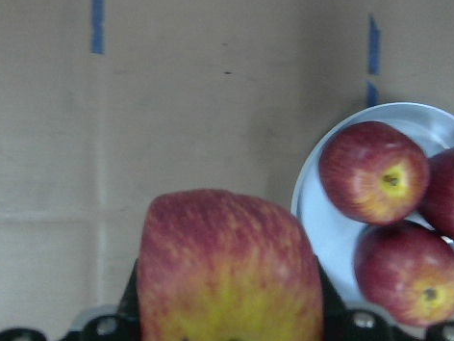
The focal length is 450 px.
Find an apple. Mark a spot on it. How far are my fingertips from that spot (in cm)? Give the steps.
Where the fingertips would meet: pixel (224, 281), depth: about 16.0 cm
Apple: pixel (229, 274), depth: about 11.1 cm
Forward = object depth - fingertip depth = 11.1 - 16.0 = -4.9 cm
Right of the fingertips: about -0.3 cm
Down from the fingertips: about -2.0 cm
Straight-line distance = sqrt(forward^2 + right^2 + down^2) = sqrt((-4.9)^2 + (-0.3)^2 + (-2.0)^2) = 5.3 cm
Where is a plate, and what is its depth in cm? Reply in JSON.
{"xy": [436, 129], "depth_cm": 38.2}
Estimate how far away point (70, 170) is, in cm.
36.7
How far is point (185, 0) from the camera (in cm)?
36.6
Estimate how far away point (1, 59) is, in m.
0.357
